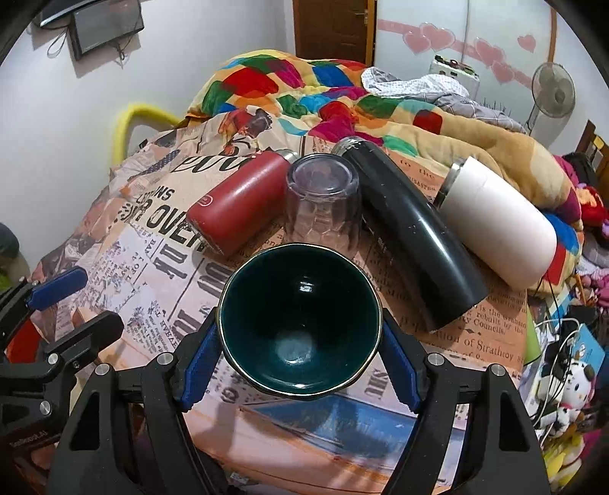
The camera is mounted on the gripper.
(1) I'd like the distance from the camera to the point at (x=288, y=392). Use metres.
Solution: approx. 0.080m
(2) Depth to the point at (x=288, y=56), please. Use metres.
Solution: approx. 0.676m
(3) What is the depth value of the point at (x=127, y=359), in metres?
Solution: approx. 0.174m
(4) How far is the point at (x=408, y=382) from the point at (x=288, y=392), in metres?
Solution: approx. 0.045m
